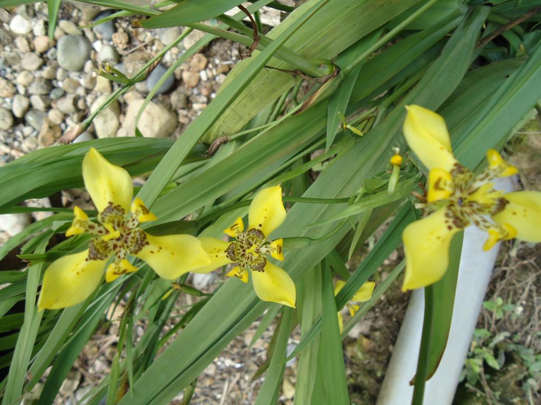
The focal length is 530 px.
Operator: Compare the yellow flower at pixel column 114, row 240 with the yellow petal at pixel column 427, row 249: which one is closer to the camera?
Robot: yellow petal
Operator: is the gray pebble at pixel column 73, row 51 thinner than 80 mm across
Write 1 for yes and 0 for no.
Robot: 1
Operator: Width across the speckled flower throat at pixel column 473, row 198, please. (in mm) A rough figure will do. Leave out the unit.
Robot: 38
